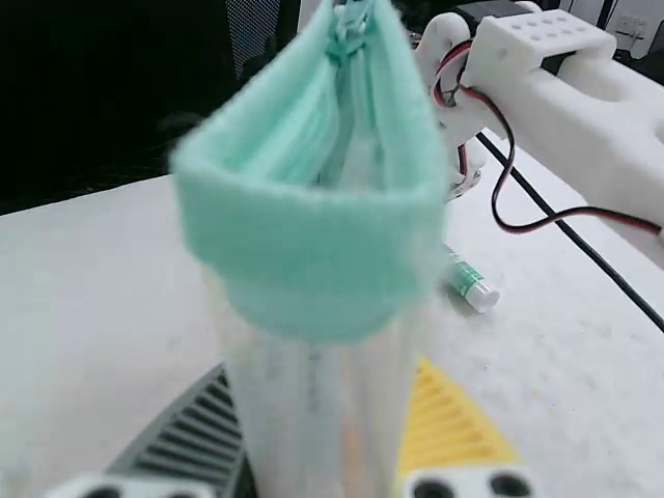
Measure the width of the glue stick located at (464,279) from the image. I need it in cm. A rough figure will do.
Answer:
2cm
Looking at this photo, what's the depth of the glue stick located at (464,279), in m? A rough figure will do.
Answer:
0.33m
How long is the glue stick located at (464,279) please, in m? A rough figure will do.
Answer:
0.04m
